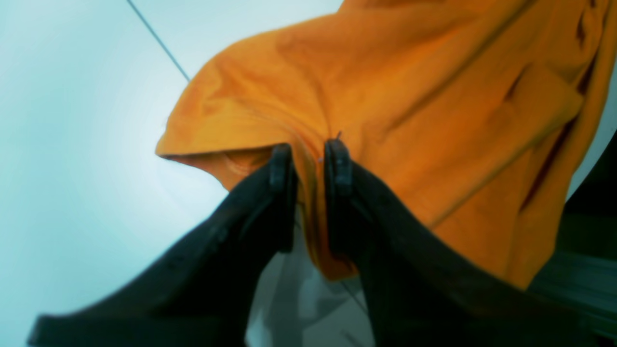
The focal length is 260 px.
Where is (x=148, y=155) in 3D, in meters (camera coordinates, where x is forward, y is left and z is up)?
(0.149, 0.094, 0.012)

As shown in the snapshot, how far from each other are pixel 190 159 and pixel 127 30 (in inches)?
3.26

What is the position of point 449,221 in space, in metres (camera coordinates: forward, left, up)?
(0.173, -0.090, -0.030)

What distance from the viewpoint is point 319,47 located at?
0.153m

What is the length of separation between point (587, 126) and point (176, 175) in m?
0.295

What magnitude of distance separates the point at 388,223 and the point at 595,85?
25.4 cm

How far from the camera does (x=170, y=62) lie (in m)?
0.153

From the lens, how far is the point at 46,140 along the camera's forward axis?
138mm

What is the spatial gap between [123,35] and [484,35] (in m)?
0.227

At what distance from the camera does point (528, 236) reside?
18.6 centimetres

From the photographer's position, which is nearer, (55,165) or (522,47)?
(55,165)

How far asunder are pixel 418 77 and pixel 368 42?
0.124 feet

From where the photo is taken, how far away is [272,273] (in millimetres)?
162

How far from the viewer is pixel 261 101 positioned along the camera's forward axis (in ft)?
0.467

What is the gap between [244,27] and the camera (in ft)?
0.536

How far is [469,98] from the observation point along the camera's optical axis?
0.182 m

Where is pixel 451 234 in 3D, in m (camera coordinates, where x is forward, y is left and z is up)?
(0.173, -0.091, -0.038)

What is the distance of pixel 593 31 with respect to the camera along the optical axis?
0.204 meters

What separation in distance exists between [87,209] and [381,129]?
0.170 m
